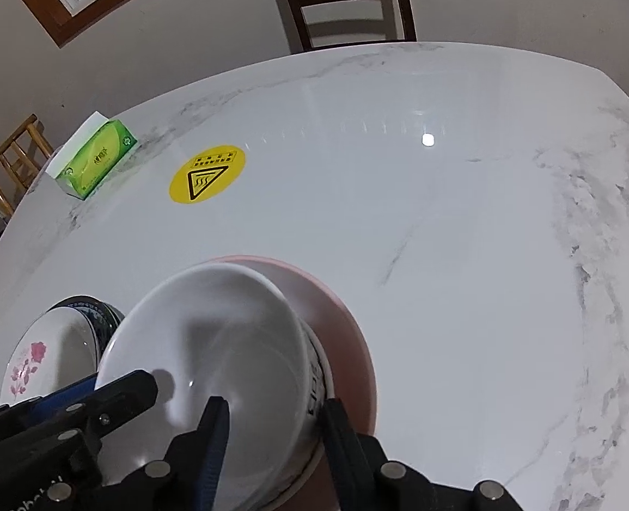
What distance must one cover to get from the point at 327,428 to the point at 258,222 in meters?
0.229

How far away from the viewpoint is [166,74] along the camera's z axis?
1.036 m

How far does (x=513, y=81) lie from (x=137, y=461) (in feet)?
1.898

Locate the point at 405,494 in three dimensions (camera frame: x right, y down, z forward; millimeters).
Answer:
(22, 51, 58)

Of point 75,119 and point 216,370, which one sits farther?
point 75,119

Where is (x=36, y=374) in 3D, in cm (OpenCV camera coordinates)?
(-28.5, 11.0, 24.0)

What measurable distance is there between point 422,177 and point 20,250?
2.114 ft

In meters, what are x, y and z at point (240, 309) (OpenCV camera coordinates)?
(-0.035, 0.025, 0.155)

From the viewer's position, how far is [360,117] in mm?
363

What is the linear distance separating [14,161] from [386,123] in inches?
64.98

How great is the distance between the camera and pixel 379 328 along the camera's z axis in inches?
8.60

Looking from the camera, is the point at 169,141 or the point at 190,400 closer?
the point at 190,400

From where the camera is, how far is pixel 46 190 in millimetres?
543

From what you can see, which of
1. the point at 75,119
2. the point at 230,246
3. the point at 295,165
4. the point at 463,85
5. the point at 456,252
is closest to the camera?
the point at 456,252

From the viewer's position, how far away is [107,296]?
29.8 centimetres

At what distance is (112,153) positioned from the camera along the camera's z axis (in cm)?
45.0

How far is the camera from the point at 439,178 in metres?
0.285

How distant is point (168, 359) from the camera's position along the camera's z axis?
0.159 metres

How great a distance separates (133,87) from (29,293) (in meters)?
1.048

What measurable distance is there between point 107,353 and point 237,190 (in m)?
0.228

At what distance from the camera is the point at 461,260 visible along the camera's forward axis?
23.5 centimetres

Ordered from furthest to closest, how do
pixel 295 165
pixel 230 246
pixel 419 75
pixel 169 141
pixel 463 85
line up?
1. pixel 169 141
2. pixel 419 75
3. pixel 463 85
4. pixel 295 165
5. pixel 230 246

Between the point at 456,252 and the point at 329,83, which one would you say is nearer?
the point at 456,252
